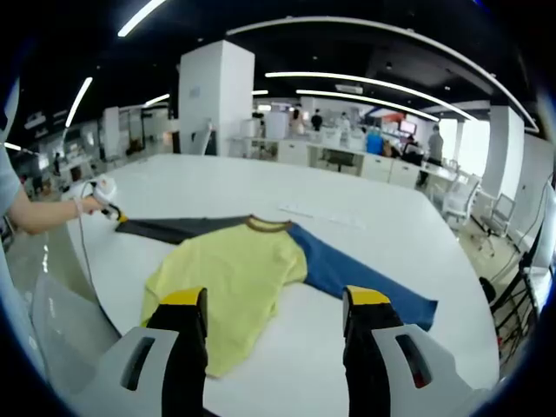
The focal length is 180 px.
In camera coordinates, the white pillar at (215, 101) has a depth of 2.51 metres.
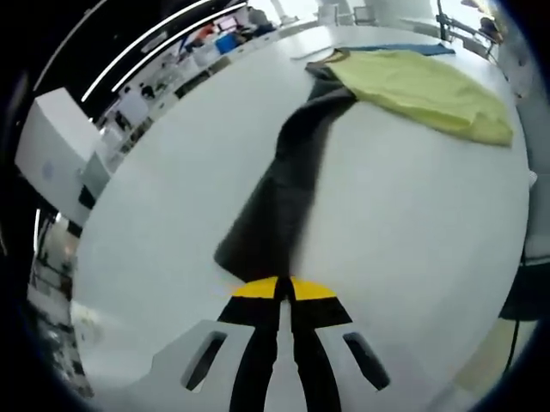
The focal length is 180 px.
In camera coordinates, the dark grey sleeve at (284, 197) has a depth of 0.16 metres.
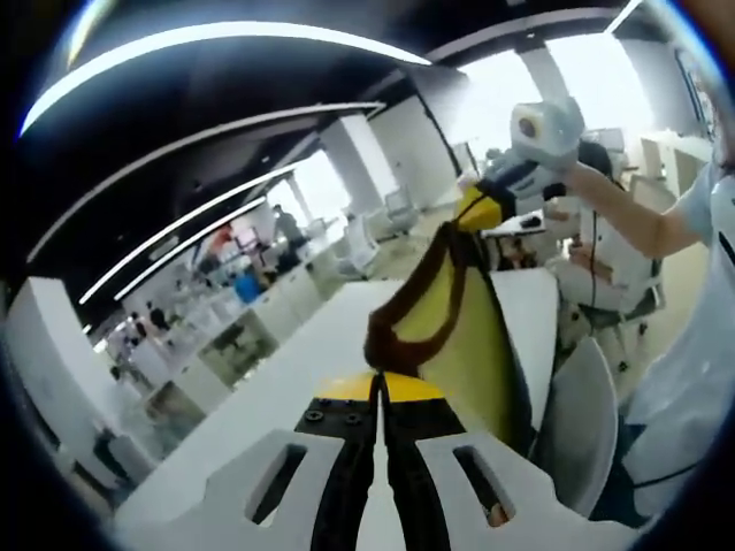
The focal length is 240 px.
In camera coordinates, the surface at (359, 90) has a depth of 3.26 metres.
